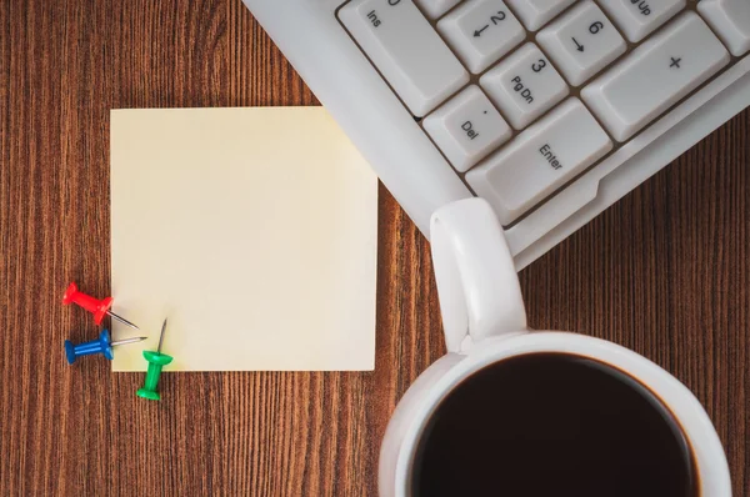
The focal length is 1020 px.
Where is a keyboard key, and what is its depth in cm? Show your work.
Pixel: (655, 76)
Edges: (599, 118), (713, 34)
Apparent span = sqrt((713 - 599)^2 + (118 - 34)^2) = 142 px
Real span: about 3.6 cm
Depth = focal length * real span / apparent span = 1020 * 3.6 / 142 = 25.9 cm
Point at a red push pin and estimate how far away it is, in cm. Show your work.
Pixel: (93, 305)
Edges: (65, 291), (139, 329)
Apparent span = sqrt((139 - 65)^2 + (329 - 291)^2) = 83 px
Real span: about 2.4 cm
Depth = focal length * real span / apparent span = 1020 * 2.4 / 83 = 29.5 cm
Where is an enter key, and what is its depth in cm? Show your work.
Pixel: (540, 160)
Edges: (485, 199), (595, 121)
Apparent span = sqrt((595 - 485)^2 + (199 - 121)^2) = 135 px
Real span: about 3.4 cm
Depth = focal length * real span / apparent span = 1020 * 3.4 / 135 = 25.7 cm
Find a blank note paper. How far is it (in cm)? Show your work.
Pixel: (241, 240)
Edges: (111, 115), (371, 362)
Apparent span = sqrt((371 - 111)^2 + (362 - 115)^2) = 359 px
Real span: about 10.7 cm
Depth = focal length * real span / apparent span = 1020 * 10.7 / 359 = 30.4 cm
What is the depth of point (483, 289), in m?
0.232
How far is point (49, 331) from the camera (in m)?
0.307
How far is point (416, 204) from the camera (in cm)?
27.4
